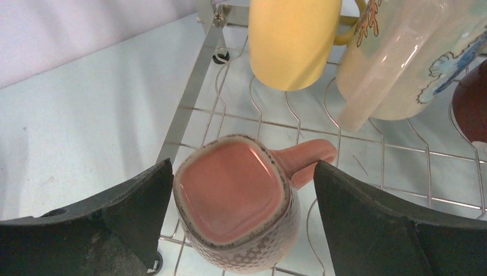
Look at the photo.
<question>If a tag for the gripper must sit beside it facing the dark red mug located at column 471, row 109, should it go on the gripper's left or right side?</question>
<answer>right</answer>
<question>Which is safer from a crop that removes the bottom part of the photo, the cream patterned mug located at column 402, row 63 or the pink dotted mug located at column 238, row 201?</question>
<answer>the cream patterned mug</answer>
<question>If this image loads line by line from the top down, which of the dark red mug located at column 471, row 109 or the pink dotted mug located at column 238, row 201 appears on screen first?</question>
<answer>the dark red mug</answer>
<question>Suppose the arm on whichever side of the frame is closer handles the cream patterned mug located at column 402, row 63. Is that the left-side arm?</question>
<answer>no</answer>
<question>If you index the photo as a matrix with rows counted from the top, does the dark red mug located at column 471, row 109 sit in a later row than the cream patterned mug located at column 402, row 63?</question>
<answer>yes</answer>
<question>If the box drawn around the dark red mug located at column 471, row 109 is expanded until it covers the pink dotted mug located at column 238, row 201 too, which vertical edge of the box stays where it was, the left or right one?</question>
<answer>right</answer>
